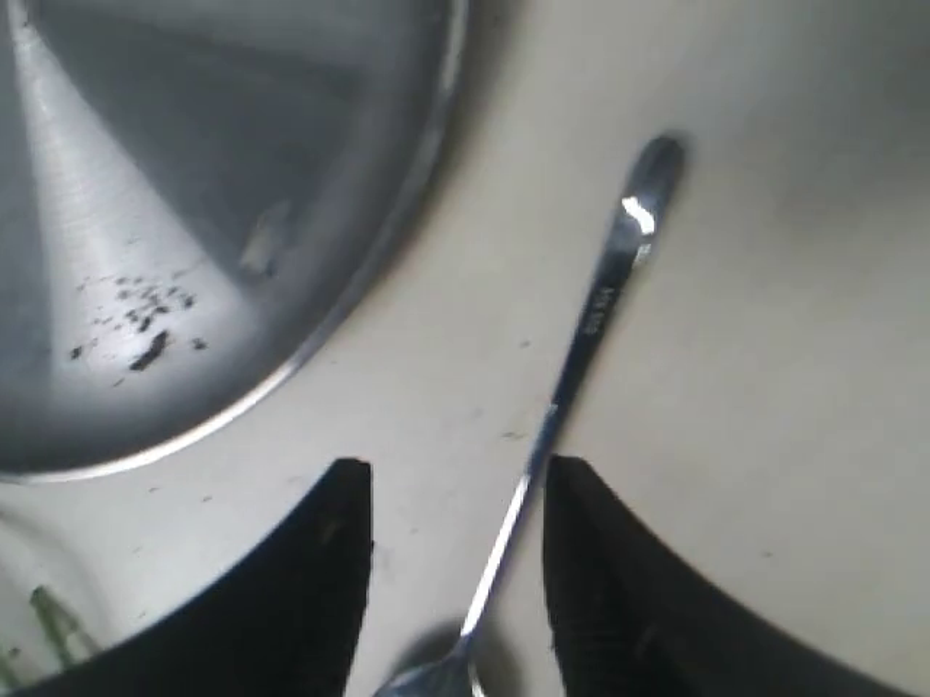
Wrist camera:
how much left or right till im lined up with the spoon
I need it in centimetres.
=> left 0.2 cm
Seen from my wrist camera, is the spoon above or below my line, and how far (centimetres)?
=> down 9.3 cm
Measured only along the gripper's pointing direction, how far away from the fingertips is the spoon (centimetres)?
=> 5.4 cm
